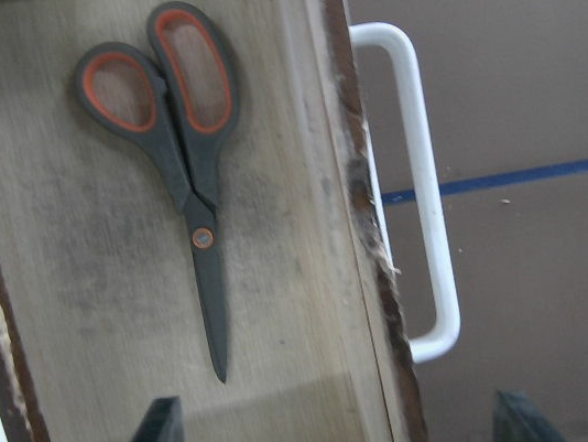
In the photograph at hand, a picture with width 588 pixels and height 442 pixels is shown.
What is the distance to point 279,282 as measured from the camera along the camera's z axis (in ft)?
0.899

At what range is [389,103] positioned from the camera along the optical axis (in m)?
0.392

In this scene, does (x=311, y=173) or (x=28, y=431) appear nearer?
(x=28, y=431)

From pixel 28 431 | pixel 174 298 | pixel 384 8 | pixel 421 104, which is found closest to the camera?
pixel 28 431

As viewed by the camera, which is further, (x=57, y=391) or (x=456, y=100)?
(x=456, y=100)

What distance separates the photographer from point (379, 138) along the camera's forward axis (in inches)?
15.53

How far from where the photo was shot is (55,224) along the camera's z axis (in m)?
0.264

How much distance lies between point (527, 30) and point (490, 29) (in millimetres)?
29

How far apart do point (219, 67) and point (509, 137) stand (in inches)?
9.76

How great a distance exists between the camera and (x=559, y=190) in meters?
0.404

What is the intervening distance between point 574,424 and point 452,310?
26.3 cm

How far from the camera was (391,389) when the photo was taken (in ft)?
0.748

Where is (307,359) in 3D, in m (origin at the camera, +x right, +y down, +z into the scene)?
(0.007, 0.076, 0.278)

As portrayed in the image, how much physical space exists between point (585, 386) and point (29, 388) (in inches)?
16.34

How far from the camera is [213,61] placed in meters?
0.261

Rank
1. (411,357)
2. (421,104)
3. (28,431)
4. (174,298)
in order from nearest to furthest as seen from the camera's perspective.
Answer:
(28,431) → (411,357) → (421,104) → (174,298)

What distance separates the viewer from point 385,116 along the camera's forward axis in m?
0.393

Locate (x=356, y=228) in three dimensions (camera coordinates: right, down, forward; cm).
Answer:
(2.7, 0.3, 22.3)

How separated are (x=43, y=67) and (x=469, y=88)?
0.296 metres

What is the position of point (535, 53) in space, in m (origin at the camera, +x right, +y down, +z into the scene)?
(0.186, -0.129, 0.393)

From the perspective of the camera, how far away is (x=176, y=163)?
0.835 ft

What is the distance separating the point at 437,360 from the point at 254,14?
30.0 centimetres

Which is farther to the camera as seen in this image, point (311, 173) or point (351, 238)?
point (311, 173)
